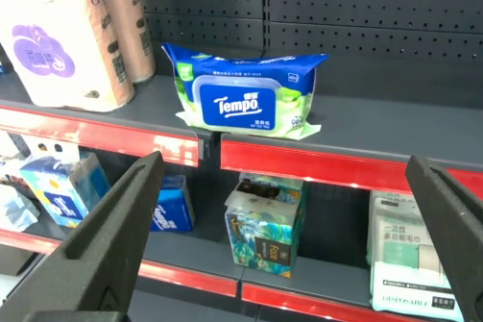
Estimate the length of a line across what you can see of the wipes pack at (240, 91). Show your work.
Real size: about 17.1 cm
Edges: (177, 87), (312, 96)
Apparent size = sqrt((312 - 177)^2 + (96 - 87)^2) = 135 px
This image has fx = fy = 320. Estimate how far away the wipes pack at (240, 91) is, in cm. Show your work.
Depth = focal length * real size / apparent size = 320 * 17.1 / 135 = 40.5 cm
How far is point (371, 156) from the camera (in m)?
0.389
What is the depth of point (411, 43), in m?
0.572
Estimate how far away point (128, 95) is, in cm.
48.3
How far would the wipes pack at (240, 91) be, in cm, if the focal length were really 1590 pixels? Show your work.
Depth = focal length * real size / apparent size = 1590 * 17.1 / 135 = 201.4 cm
